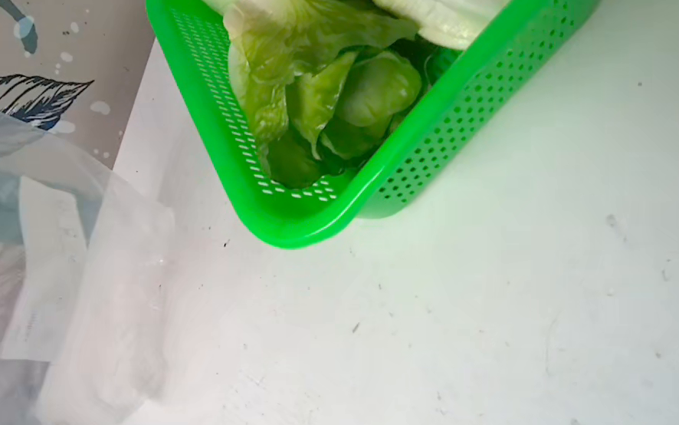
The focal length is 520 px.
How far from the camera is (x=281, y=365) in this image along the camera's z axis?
40.1 centimetres

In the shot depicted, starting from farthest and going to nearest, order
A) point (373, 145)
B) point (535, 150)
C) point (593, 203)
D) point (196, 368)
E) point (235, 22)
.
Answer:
point (196, 368)
point (235, 22)
point (373, 145)
point (535, 150)
point (593, 203)

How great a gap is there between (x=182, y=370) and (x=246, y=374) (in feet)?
0.284

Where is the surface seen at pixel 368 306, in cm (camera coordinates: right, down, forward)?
(1.7, 6.0, 36.6)

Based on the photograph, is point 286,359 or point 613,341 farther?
point 286,359

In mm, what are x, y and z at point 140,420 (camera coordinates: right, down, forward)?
(-199, 192, 496)

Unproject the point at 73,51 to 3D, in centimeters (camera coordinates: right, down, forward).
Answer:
(-35.6, -20.1, 63.7)

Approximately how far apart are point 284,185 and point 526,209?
14.5 centimetres

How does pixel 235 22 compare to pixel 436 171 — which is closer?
pixel 436 171

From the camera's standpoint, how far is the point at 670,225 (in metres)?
0.275

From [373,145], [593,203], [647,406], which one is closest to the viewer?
[647,406]

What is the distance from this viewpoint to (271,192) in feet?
1.091

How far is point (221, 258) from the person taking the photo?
47.1 centimetres

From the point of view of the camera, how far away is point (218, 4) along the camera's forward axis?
468mm

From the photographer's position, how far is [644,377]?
269 millimetres

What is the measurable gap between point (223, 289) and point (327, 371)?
13.5 centimetres

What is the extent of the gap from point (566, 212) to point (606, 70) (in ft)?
0.252

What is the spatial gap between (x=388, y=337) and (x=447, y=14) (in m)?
0.191

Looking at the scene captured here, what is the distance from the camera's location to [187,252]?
0.505 meters

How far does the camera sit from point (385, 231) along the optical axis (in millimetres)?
370

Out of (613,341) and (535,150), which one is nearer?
(613,341)

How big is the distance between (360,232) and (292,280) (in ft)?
0.232

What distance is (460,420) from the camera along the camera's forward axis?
1.031 feet
